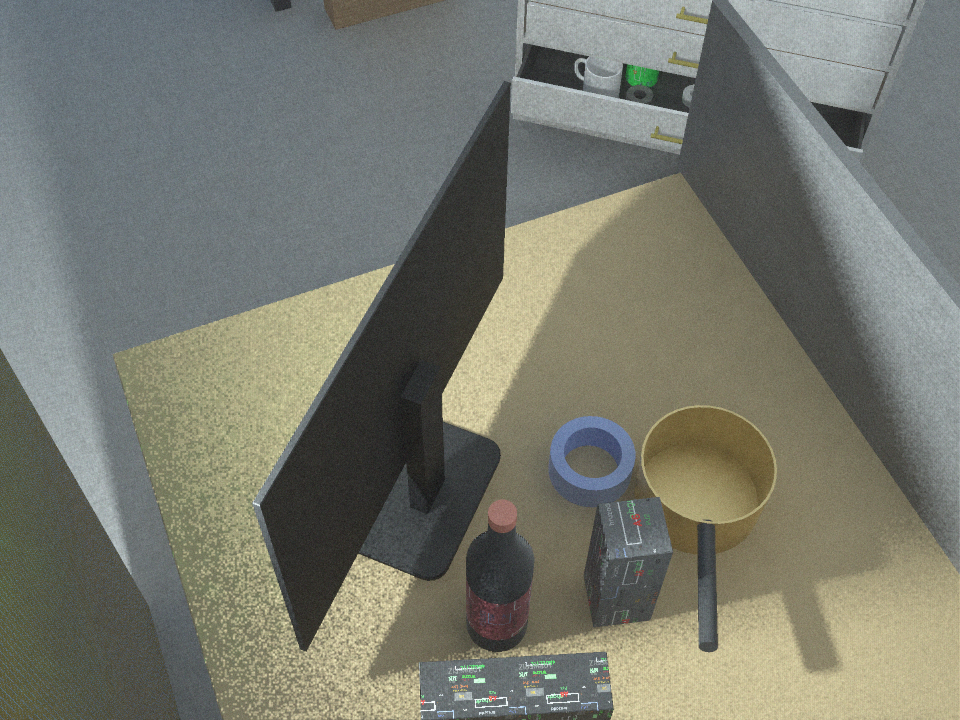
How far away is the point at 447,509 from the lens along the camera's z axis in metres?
1.55

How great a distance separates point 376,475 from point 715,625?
0.42 m

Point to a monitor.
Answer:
(397, 406)

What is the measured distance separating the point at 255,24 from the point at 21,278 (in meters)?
1.01

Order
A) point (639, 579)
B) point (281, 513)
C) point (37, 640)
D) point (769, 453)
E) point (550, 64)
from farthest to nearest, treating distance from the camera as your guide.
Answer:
point (550, 64) > point (769, 453) > point (639, 579) > point (37, 640) > point (281, 513)

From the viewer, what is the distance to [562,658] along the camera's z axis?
1.18 meters

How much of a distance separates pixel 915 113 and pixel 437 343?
2.21 metres

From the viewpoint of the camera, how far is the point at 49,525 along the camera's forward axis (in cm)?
151.2

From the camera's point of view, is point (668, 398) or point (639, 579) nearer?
point (639, 579)

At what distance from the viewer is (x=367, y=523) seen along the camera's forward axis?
4.532ft

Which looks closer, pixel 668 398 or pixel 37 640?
pixel 37 640

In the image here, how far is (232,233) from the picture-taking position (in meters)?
2.90

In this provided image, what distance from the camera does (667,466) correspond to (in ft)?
5.23

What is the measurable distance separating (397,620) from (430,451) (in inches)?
8.62

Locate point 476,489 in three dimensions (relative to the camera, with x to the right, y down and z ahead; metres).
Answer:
(-0.005, 0.171, 1.565)

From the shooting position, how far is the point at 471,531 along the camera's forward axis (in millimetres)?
1542

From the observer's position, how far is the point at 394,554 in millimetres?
1512

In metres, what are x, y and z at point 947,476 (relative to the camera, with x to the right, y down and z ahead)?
(0.578, 0.144, 1.468)
